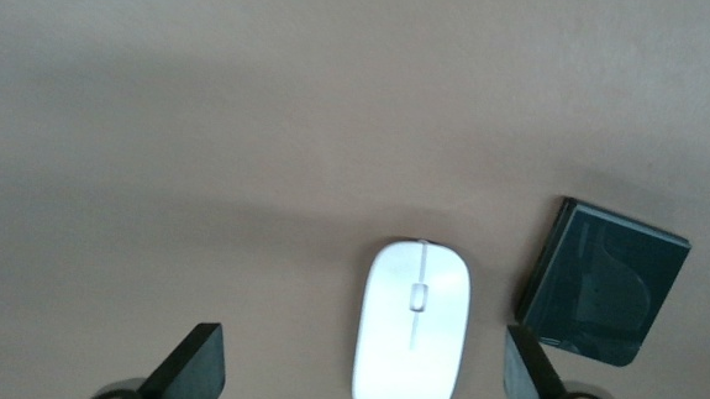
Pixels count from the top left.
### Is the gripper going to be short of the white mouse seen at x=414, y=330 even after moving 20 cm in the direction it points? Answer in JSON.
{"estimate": false}

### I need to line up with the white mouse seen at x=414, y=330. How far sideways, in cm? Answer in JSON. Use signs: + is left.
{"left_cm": -2}

